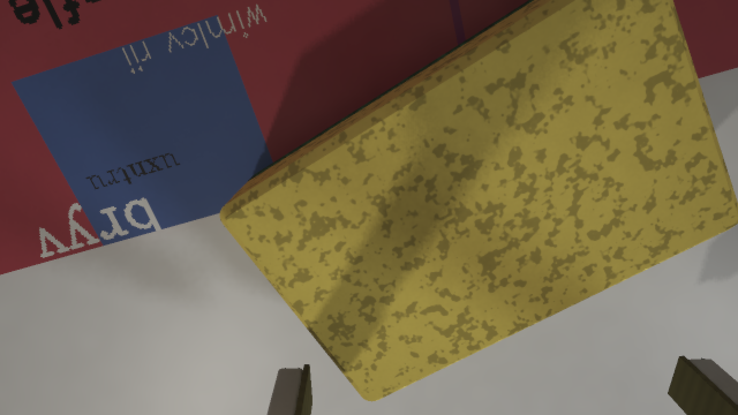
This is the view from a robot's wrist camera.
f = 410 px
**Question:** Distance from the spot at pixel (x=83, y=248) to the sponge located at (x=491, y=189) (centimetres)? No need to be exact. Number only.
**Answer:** 11

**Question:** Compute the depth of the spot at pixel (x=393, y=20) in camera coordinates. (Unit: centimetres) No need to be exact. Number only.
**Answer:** 10

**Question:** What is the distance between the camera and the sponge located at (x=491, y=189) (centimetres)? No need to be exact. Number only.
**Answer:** 8

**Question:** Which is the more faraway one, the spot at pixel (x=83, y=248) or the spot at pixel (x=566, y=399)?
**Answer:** spot at pixel (x=566, y=399)

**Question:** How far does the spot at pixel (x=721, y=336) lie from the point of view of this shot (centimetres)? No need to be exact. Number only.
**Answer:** 13

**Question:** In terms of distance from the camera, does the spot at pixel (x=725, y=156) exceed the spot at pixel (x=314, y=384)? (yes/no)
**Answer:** No.

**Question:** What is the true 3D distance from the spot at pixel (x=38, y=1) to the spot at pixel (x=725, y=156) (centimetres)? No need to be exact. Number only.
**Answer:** 18

